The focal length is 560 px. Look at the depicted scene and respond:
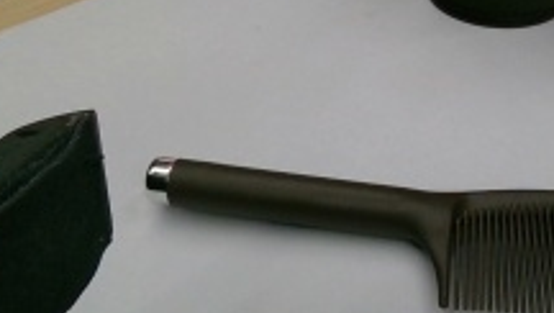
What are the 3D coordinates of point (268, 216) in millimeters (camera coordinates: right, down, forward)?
(-3, 22, 211)

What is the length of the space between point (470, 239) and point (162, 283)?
0.11 meters

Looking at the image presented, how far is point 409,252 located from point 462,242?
0.069 ft

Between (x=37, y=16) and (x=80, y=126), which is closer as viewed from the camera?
(x=80, y=126)

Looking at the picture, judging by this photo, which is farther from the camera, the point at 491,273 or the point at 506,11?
the point at 506,11

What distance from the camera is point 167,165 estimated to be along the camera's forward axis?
0.719ft

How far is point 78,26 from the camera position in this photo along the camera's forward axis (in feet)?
1.12

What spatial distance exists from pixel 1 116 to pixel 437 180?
213 millimetres

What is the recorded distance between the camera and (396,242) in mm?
204

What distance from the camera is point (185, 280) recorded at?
0.21m

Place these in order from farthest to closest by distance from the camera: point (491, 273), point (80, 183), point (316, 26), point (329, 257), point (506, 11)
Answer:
1. point (316, 26)
2. point (506, 11)
3. point (329, 257)
4. point (491, 273)
5. point (80, 183)

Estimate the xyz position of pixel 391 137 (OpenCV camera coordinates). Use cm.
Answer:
(5.1, -0.9, 24.2)

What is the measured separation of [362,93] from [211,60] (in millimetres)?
86

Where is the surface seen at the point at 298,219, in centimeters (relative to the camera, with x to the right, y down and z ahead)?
(0.9, 2.3, 20.7)

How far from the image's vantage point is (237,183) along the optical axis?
0.21m

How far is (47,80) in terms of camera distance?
306mm

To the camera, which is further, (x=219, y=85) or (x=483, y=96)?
(x=219, y=85)

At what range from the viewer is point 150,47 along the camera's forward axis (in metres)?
0.32

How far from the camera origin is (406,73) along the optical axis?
27.2 centimetres

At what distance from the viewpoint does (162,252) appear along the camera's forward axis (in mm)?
217

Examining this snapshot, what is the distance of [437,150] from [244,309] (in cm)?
10.4

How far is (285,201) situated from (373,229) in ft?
0.11

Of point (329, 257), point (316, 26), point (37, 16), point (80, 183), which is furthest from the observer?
point (37, 16)
